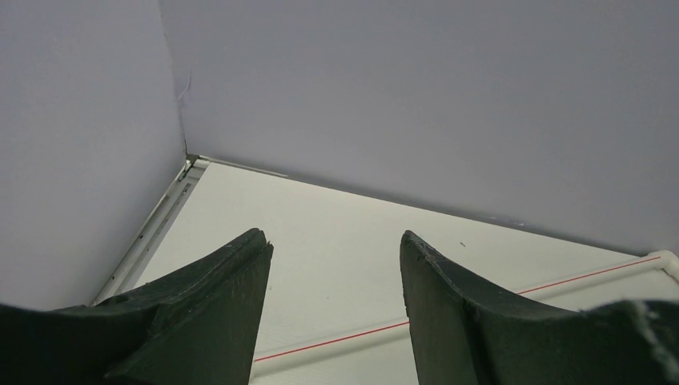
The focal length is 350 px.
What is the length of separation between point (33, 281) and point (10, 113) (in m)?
0.194

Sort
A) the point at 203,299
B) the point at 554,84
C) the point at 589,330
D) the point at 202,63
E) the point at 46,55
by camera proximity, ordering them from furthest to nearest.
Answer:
the point at 202,63 > the point at 554,84 > the point at 46,55 > the point at 203,299 > the point at 589,330

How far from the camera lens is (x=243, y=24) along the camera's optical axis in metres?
0.522

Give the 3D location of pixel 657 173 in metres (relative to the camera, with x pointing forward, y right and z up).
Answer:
(0.602, 0.549, 0.040)

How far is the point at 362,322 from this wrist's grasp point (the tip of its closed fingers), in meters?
0.423

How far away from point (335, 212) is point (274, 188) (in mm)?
132

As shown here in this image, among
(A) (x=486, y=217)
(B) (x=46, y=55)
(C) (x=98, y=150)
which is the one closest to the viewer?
(B) (x=46, y=55)

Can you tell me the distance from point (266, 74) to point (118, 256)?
0.379m

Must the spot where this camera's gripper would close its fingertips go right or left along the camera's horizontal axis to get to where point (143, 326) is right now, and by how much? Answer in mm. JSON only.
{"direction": "left", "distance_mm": 30}

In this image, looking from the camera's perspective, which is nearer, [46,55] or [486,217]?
[46,55]

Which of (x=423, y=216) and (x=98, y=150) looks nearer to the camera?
(x=98, y=150)

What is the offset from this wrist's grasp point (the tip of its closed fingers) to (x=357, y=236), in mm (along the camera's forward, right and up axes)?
(496, 29, -57)

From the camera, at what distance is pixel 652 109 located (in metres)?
0.522

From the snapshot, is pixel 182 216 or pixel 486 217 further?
pixel 486 217

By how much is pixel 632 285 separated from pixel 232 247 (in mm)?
837

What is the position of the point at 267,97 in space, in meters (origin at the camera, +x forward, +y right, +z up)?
(0.606, -0.135, 0.173)

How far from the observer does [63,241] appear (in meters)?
0.431

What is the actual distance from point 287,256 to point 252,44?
0.346 metres

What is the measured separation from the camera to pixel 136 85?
1.665ft

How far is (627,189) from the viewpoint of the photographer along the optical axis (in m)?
0.635

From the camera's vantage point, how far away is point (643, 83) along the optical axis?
49.8 centimetres

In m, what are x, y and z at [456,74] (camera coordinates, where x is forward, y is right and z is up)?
(0.529, 0.172, 0.187)

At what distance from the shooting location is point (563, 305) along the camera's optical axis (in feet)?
2.017

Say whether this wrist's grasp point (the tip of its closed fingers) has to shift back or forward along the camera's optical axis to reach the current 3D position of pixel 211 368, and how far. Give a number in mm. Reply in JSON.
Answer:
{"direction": "back", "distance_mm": 62}

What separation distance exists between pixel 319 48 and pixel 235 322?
503 millimetres

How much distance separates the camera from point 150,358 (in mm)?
61

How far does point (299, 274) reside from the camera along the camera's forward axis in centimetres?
57.2
